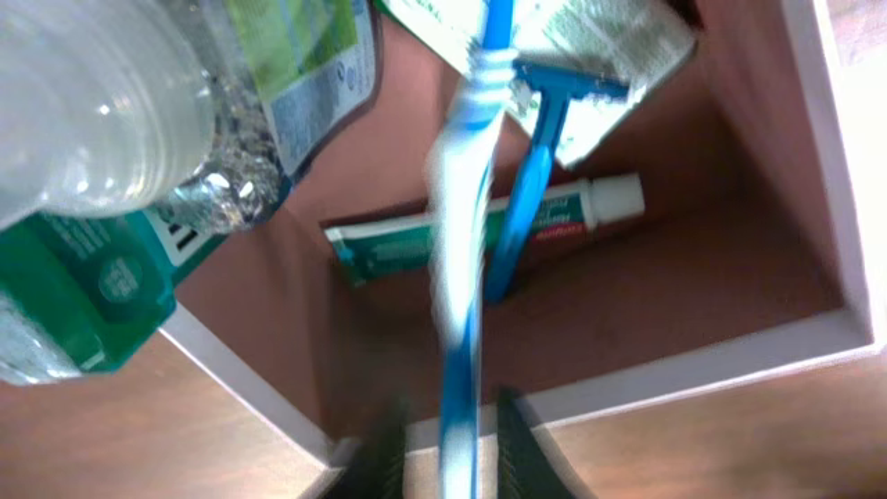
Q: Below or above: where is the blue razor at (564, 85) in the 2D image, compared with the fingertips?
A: Above.
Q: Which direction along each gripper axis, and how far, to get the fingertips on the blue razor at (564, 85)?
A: Right by 0.039 m, then up by 0.059 m, then forward by 0.077 m.
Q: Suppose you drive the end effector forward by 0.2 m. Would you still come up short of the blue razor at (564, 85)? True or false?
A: False.
